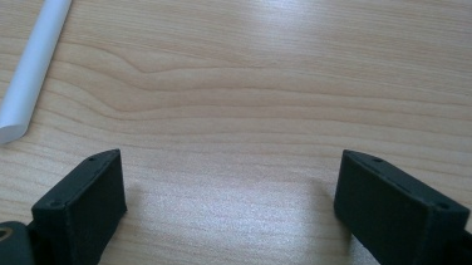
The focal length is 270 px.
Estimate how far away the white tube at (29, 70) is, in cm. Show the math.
Real size ≈ 1.2 cm
Opposite edges: (18, 66), (43, 77)
Size in the image = sqrt((43 - 18)^2 + (77 - 66)^2) = 27 px
Depth = focal length * real size / size in the image = 270 * 1.2 / 27 = 12.0 cm
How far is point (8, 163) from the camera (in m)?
0.112
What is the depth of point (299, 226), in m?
0.102
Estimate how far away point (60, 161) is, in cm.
11.3
